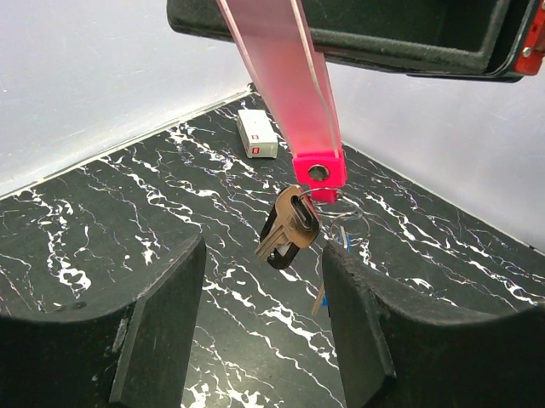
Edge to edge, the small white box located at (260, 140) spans 6 centimetres.
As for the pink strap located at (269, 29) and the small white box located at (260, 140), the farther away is the small white box.
